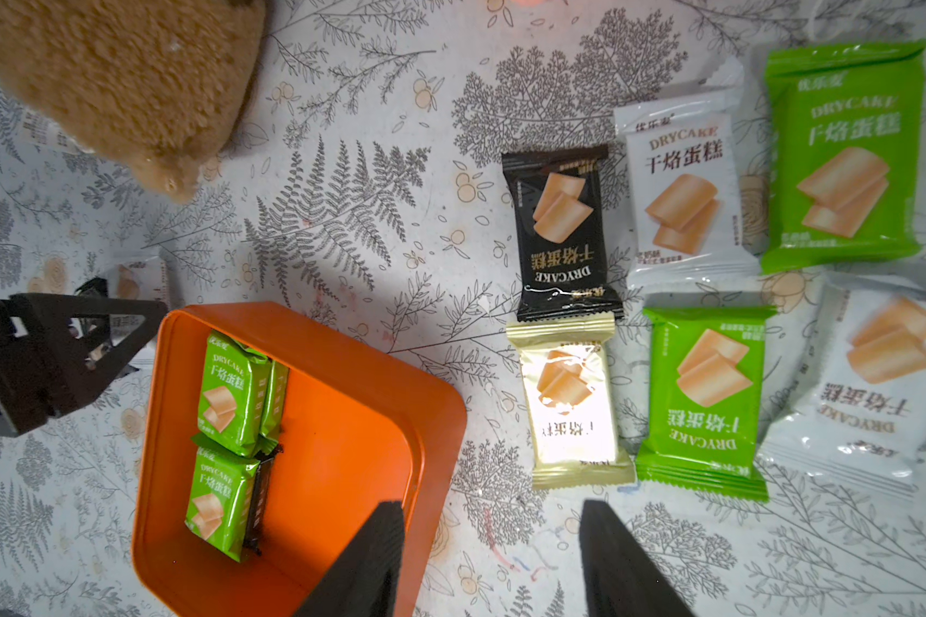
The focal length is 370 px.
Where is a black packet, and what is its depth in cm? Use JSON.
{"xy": [567, 286], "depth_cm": 18.2}
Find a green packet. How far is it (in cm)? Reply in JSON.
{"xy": [846, 93], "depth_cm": 14.3}
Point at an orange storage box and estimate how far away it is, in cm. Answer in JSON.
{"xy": [356, 438], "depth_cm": 24.8}
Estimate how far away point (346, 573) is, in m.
0.07
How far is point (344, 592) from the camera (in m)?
0.06
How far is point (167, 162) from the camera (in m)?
0.21
